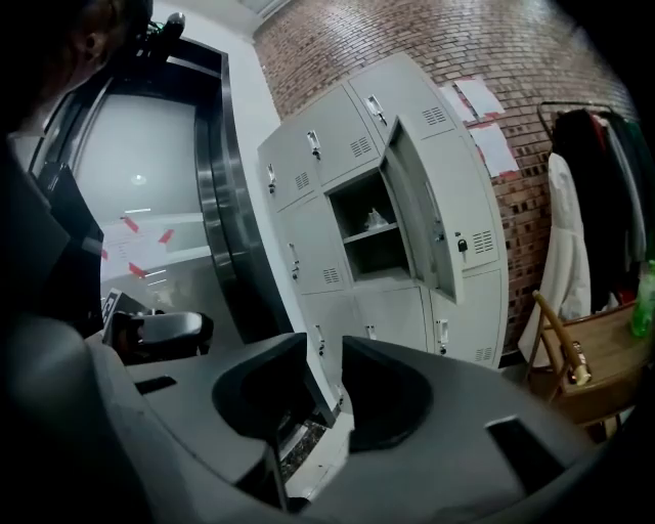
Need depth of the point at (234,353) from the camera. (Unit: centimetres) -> 6.3 cm, roughly.
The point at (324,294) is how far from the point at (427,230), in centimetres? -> Looks like 52.2 cm.
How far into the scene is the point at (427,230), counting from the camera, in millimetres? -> About 353 mm.
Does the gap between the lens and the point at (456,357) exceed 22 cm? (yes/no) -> Yes.
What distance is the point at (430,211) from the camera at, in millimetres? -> Close to 305 mm.
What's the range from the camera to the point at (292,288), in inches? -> Approximately 33.0 in.
